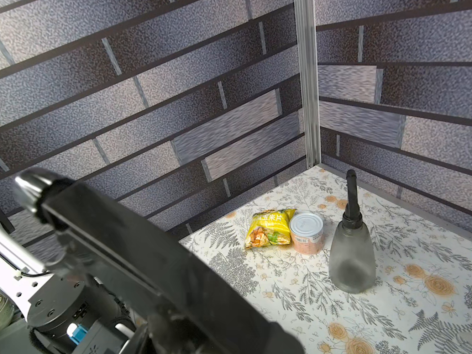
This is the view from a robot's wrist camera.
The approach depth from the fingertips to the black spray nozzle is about 11.6 inches.
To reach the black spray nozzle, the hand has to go right.
